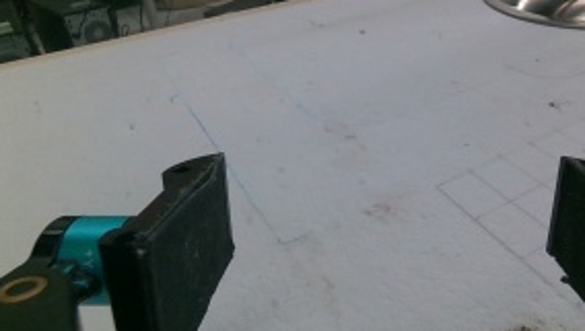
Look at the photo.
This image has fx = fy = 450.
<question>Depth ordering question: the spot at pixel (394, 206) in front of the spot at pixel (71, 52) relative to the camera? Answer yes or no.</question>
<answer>Yes</answer>
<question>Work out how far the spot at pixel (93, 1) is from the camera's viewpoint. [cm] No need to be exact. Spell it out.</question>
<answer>One hundred fifty-one centimetres</answer>
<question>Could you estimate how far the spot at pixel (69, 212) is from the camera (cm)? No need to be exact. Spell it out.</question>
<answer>Twenty-one centimetres</answer>
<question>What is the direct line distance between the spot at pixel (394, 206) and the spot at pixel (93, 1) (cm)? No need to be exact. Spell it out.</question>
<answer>One hundred fifty-eight centimetres</answer>
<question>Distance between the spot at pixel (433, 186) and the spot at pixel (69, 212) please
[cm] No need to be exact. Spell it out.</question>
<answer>Sixteen centimetres</answer>
